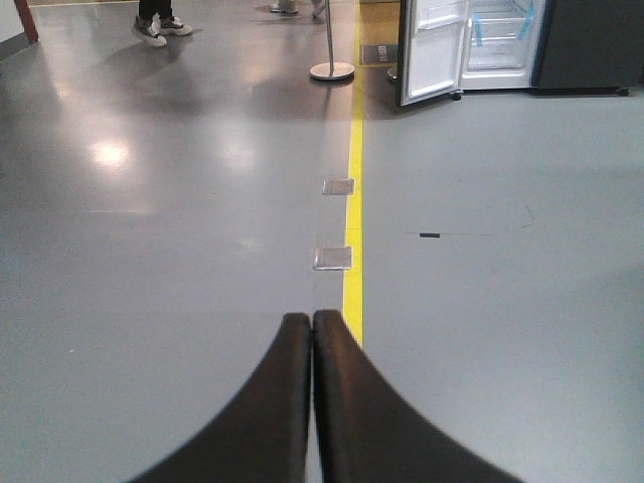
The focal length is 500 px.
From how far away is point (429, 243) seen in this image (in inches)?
62.22

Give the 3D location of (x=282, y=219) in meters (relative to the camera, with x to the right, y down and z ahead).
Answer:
(-0.098, 0.000, 1.745)

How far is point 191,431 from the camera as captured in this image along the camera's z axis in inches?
42.21

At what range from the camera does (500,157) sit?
2.009 meters

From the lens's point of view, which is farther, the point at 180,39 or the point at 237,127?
the point at 180,39

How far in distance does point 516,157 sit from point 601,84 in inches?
34.11

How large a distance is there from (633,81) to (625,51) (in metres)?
0.162

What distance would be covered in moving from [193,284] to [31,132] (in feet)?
5.595

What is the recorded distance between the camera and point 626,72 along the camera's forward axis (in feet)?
7.936

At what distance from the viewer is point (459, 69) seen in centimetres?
247.3

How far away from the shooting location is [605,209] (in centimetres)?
166.2

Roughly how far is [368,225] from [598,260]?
682 millimetres

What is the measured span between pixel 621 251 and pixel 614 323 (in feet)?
1.061

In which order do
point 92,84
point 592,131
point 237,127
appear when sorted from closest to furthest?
1. point 592,131
2. point 237,127
3. point 92,84

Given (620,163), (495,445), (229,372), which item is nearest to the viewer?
(495,445)

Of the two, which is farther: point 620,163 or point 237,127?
point 237,127

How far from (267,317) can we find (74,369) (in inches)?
19.25

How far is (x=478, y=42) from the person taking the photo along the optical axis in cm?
250.3

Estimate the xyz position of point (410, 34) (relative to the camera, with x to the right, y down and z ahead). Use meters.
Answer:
(0.441, -0.818, 2.212)

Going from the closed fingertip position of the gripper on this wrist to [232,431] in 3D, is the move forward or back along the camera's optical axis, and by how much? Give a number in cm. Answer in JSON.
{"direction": "back", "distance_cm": 5.0}

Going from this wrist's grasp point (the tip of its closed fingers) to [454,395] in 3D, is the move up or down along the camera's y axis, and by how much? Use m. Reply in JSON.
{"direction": "down", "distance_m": 0.362}

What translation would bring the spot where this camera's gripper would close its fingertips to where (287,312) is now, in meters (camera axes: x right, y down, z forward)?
(-0.063, 0.223, 1.238)

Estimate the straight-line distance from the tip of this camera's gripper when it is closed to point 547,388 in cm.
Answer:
117.8

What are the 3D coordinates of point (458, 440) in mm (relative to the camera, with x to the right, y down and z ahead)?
(304, 452, 1029)

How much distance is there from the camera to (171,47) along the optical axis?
151.14 inches

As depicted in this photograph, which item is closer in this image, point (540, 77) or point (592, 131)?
point (592, 131)

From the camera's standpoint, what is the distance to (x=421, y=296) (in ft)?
4.537
